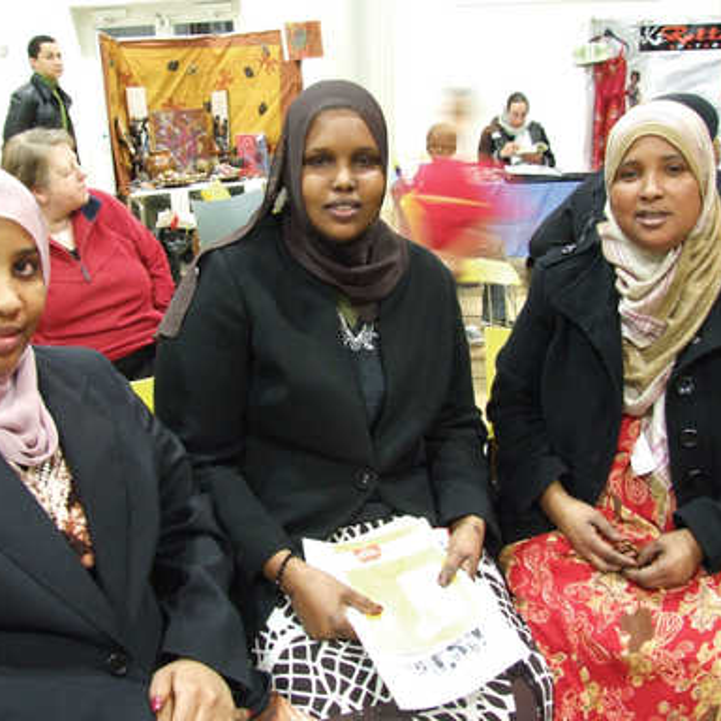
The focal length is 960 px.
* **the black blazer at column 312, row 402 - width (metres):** 0.5
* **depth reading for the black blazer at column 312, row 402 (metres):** 1.4
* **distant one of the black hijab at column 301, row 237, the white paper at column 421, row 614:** black hijab
